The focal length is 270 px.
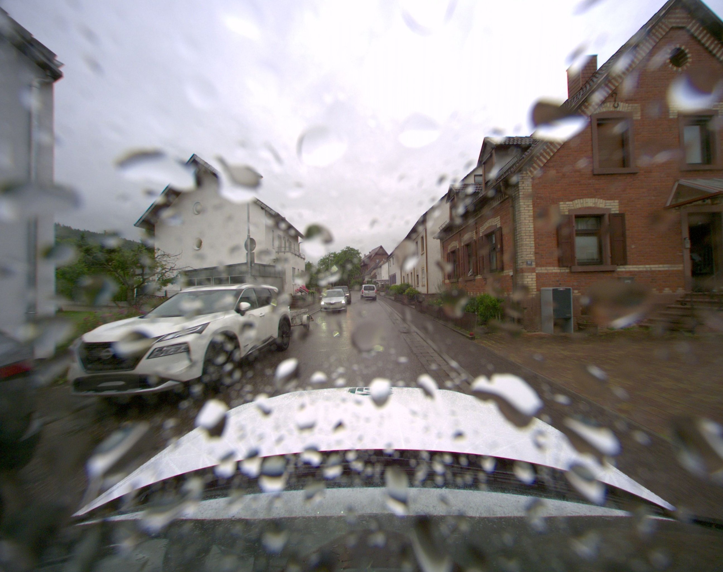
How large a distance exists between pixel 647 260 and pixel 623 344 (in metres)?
3.83

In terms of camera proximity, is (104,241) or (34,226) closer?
(34,226)

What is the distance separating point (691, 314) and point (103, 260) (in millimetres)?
19136

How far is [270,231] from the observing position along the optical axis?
2207 centimetres

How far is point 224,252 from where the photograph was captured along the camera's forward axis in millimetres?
21486

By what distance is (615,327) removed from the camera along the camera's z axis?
8.03 m

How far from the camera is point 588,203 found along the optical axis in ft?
26.8

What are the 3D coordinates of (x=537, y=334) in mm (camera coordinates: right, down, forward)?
(4867, 1400, 7701)

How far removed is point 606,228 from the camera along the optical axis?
8156mm

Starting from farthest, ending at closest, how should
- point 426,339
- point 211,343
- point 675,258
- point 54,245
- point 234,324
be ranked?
point 675,258
point 426,339
point 54,245
point 234,324
point 211,343

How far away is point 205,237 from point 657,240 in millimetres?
26094

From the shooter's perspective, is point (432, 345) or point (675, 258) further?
point (675, 258)

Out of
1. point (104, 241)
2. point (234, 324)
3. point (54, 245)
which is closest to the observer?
point (234, 324)

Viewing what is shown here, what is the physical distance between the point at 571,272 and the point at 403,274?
2834cm

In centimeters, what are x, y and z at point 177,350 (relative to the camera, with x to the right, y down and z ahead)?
(-252, 87, 361)

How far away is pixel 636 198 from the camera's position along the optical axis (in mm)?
8174

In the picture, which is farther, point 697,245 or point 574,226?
point 697,245

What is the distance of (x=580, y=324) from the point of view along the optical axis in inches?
301

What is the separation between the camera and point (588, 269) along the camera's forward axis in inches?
316

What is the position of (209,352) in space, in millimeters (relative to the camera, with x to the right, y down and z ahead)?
(-2173, 922, 3738)

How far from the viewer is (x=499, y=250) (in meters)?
9.47

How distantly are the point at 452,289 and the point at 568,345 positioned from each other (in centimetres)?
704

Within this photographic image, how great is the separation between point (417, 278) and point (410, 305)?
247 inches
